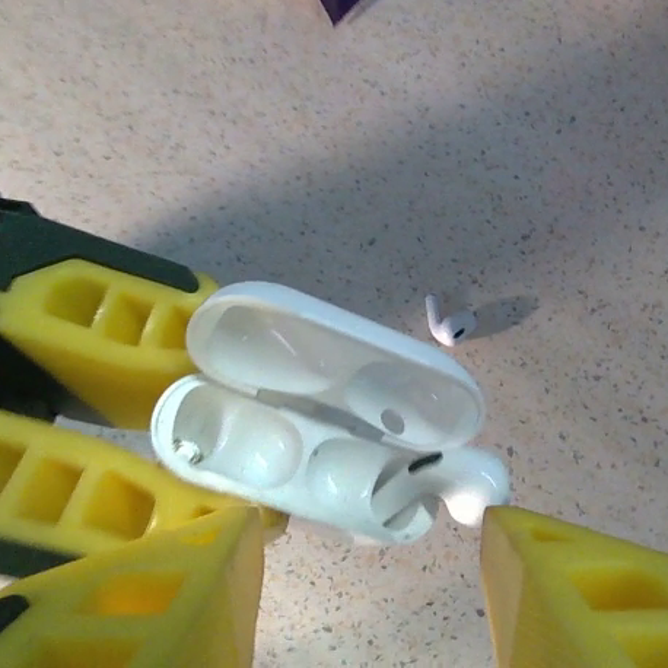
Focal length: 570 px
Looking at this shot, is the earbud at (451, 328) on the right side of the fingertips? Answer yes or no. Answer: Yes.
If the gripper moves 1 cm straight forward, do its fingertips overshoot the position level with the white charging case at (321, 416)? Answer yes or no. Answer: No.
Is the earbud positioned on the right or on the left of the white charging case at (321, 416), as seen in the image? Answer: right
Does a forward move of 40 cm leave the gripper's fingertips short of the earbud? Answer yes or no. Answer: No.
